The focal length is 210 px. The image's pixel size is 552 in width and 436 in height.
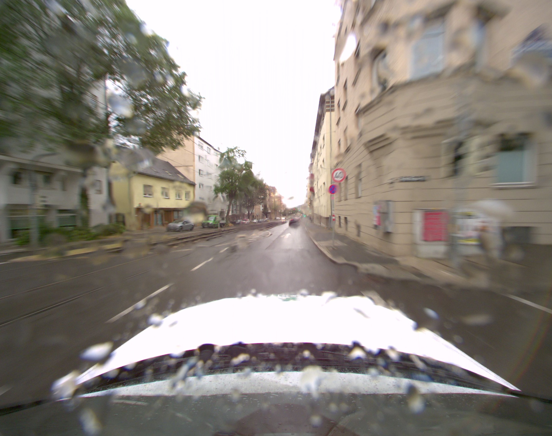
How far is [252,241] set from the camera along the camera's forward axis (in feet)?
43.6

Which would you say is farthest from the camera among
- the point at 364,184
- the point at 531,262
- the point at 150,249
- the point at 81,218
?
the point at 81,218

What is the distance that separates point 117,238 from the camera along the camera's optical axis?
674 inches

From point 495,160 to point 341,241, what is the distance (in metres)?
6.20

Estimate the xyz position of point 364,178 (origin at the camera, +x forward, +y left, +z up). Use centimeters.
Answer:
(1104, -454, 199)

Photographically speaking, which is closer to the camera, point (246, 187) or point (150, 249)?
point (150, 249)

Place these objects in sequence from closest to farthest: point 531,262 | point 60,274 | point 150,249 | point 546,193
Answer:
1. point 531,262
2. point 60,274
3. point 546,193
4. point 150,249

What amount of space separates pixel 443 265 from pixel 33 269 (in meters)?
11.9

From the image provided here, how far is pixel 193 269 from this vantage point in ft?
20.5

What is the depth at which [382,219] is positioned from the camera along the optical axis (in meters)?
6.88

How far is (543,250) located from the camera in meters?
5.70

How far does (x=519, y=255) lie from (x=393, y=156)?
421 centimetres

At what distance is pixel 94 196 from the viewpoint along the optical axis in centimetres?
1996

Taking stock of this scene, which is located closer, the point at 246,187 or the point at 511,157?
the point at 511,157

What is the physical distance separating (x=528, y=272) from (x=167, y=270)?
29.0 ft

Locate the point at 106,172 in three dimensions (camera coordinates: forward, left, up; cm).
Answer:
(2120, 1781, 447)

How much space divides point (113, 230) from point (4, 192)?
6.29 meters

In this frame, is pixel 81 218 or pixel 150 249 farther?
pixel 81 218

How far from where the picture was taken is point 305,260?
6.97 m

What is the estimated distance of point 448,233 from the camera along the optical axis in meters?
6.25

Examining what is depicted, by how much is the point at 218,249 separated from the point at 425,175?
8662 mm

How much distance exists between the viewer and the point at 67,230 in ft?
46.9

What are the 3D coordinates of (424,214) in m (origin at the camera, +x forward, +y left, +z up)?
(6.15, -4.30, 0.08)
